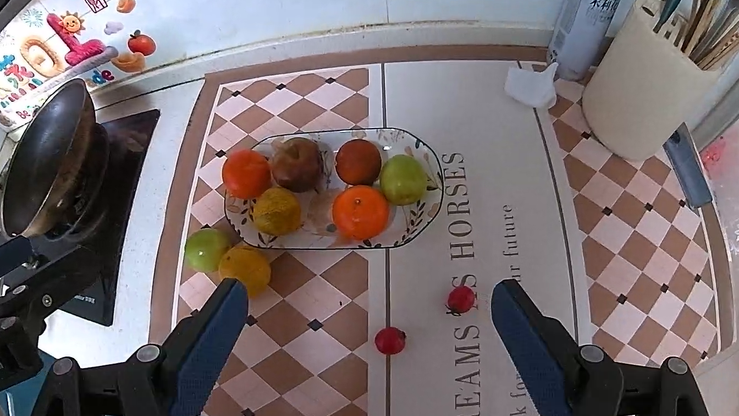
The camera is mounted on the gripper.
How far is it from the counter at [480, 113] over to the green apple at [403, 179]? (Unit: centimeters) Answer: 18.3 cm.
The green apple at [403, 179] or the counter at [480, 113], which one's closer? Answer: The green apple.
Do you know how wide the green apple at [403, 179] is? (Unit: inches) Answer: 2.1 in.
